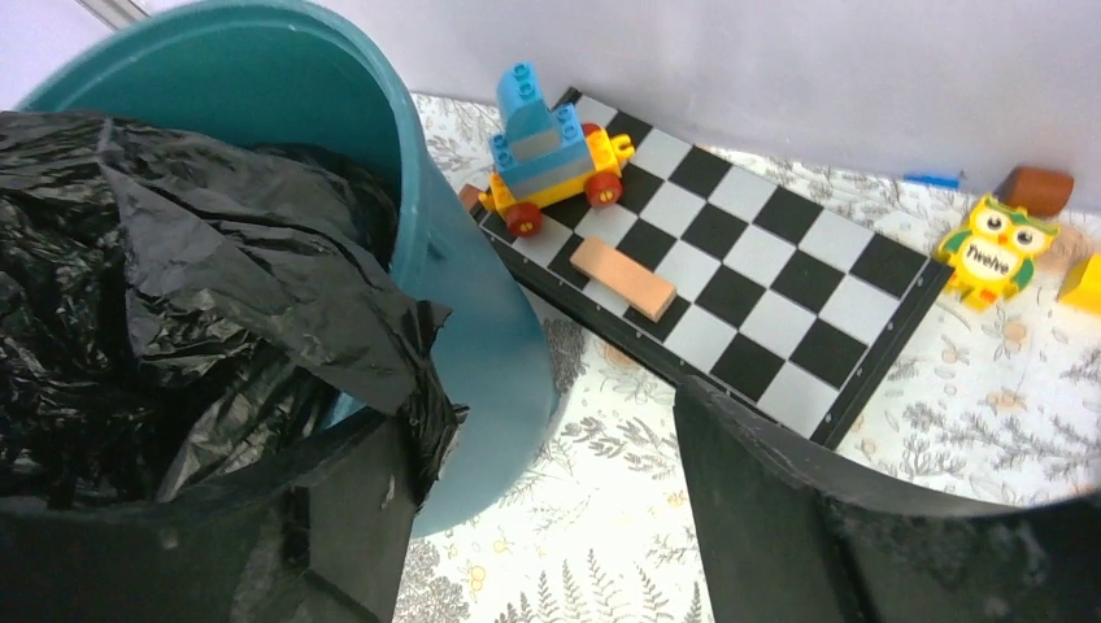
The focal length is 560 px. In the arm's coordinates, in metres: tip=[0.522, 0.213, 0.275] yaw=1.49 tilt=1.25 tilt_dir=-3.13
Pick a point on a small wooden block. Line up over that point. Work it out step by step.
Small wooden block: at (597, 260)
Where the gripper would land: (659, 476)
Offset right in the image ≈ -0.028 m
Offset up in the image ≈ 0.144 m
Image right, in the arm's axes = (cos(yaw), sin(yaw)) = (cos(1.49), sin(1.49)) = (0.081, 0.997)
Image up, in the arm's axes = (-sin(yaw), cos(yaw)) = (-0.997, 0.081)
Move = offset right · image right + offset up · image up = -0.028 · (0.081, 0.997) + 0.144 · (-0.997, 0.081) = (-0.146, -0.016) m
New position = tip + move = (0.522, 0.213) + (-0.146, -0.016) = (0.376, 0.197) m
Distance to move = √((-0.146)² + (-0.016)²) = 0.147 m
Lined up to begin with (within 0.02 m)? 0.147 ≥ 0.02, so no
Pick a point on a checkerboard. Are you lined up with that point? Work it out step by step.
Checkerboard: at (792, 317)
Where the gripper would land: (659, 476)
Offset right in the image ≈ 0.097 m
Offset up in the image ≈ 0.094 m
Image right, in the arm's axes = (cos(yaw), sin(yaw)) = (cos(1.49), sin(1.49)) = (0.081, 0.997)
Image up, in the arm's axes = (-sin(yaw), cos(yaw)) = (-0.997, 0.081)
Move = offset right · image right + offset up · image up = 0.097 · (0.081, 0.997) + 0.094 · (-0.997, 0.081) = (-0.086, 0.104) m
New position = tip + move = (0.522, 0.213) + (-0.086, 0.104) = (0.436, 0.317) m
Distance to move = √((-0.086)² + 0.104²) = 0.135 m
Lined up (within 0.02 m)? 0.135 ≥ 0.02, so no
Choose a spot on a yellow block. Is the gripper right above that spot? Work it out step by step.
Yellow block: at (1075, 282)
Where the gripper would land: (659, 476)
Offset right in the image ≈ 0.267 m
Offset up in the image ≈ 0.109 m
Image right, in the arm's axes = (cos(yaw), sin(yaw)) = (cos(1.49), sin(1.49)) = (0.081, 0.997)
Image up, in the arm's axes = (-sin(yaw), cos(yaw)) = (-0.997, 0.081)
Move = offset right · image right + offset up · image up = 0.267 · (0.081, 0.997) + 0.109 · (-0.997, 0.081) = (-0.087, 0.275) m
New position = tip + move = (0.522, 0.213) + (-0.087, 0.275) = (0.435, 0.488) m
Distance to move = √((-0.087)² + 0.275²) = 0.288 m
Lined up (within 0.02 m)? 0.288 ≥ 0.02, so no
